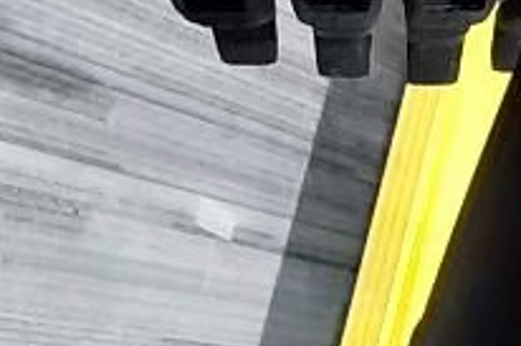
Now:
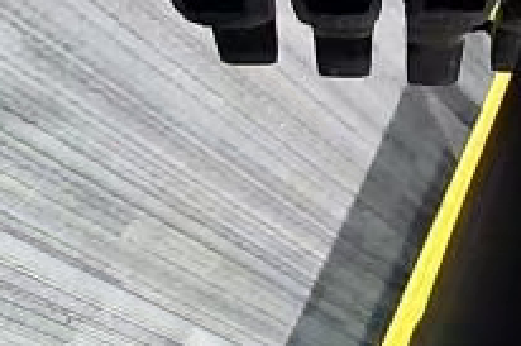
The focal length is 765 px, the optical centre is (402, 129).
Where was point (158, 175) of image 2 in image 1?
[132, 60]
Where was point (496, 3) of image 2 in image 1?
on the gripper
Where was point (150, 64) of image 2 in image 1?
out of view
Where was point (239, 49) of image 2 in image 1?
on the gripper
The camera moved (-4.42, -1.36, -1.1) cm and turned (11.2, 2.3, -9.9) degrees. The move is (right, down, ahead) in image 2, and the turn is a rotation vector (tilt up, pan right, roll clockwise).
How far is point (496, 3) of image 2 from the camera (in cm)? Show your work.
Same point in image 1: it moves with the camera, so can't triangulate
Estimated depth ≈ 15.1 cm
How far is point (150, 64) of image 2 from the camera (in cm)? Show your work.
Same point in image 1: out of view, so can't triangulate
Estimated depth ≈ 66.3 cm
